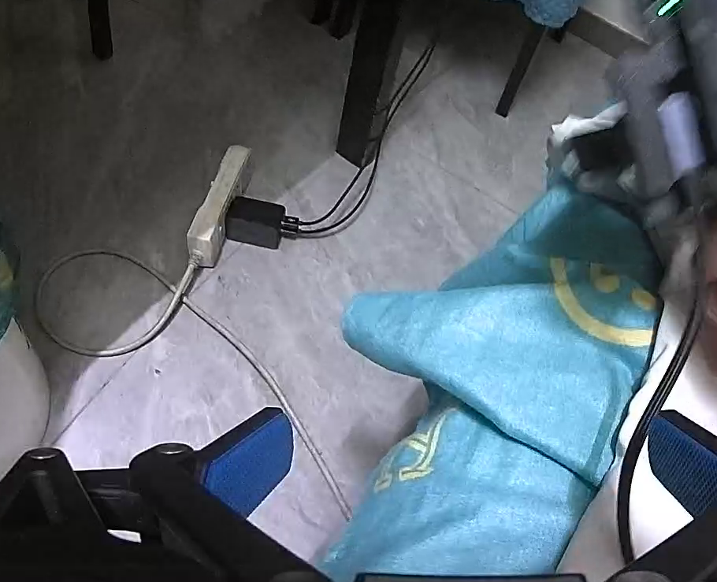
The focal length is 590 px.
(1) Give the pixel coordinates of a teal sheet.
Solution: (513, 347)
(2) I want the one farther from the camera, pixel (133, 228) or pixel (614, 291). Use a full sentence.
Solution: Looking at pixel (133, 228) and pixel (614, 291), the one further back is pixel (133, 228).
